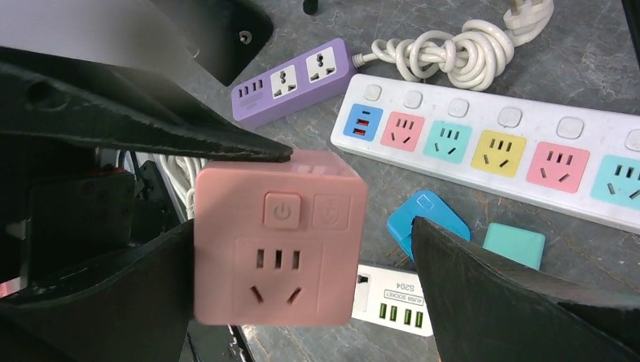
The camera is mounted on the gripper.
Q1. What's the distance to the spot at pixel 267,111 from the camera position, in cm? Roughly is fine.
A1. Somewhere near 42 cm.

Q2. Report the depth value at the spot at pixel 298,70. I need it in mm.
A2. I'd say 400 mm.

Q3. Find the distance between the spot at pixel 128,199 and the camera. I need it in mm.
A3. Somewhere near 169 mm.

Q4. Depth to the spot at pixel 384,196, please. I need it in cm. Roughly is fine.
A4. About 36 cm from the camera.

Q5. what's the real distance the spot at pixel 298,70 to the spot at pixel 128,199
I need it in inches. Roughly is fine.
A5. They're about 11 in apart.

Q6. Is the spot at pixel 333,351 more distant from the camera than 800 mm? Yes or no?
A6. No.

